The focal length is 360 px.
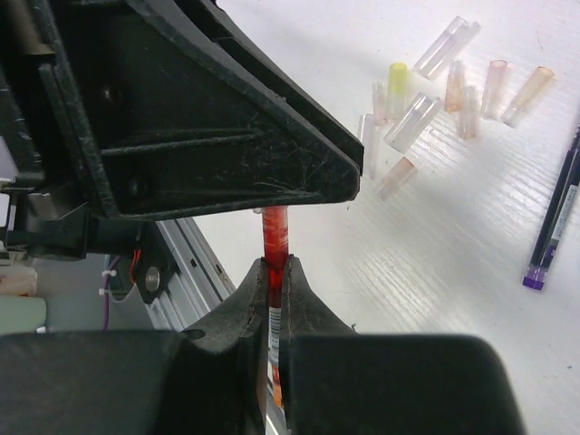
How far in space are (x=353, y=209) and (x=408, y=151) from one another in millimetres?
57

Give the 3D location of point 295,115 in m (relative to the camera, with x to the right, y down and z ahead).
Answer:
(0.001, -0.030, 0.104)

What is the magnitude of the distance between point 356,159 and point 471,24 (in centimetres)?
17.2

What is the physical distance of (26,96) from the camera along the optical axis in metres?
0.091

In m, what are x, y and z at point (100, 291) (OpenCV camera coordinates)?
(-0.263, 0.098, 0.489)

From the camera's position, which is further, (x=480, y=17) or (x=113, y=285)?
(x=113, y=285)

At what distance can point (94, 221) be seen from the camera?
15.50 inches

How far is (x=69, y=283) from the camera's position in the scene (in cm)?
57.1

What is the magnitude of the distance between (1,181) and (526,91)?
1.412 ft

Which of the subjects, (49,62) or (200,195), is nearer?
(49,62)

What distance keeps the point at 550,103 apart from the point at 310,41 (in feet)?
0.681

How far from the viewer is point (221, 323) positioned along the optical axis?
0.080 meters

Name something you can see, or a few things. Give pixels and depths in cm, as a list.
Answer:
- purple pen (553,227): 18.5 cm

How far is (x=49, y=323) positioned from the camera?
597 mm

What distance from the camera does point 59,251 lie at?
368 millimetres

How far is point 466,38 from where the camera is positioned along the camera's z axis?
23.5cm

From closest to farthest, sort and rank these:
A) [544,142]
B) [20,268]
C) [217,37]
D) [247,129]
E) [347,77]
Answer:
[247,129] < [217,37] < [544,142] < [347,77] < [20,268]

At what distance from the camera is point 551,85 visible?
0.200 metres
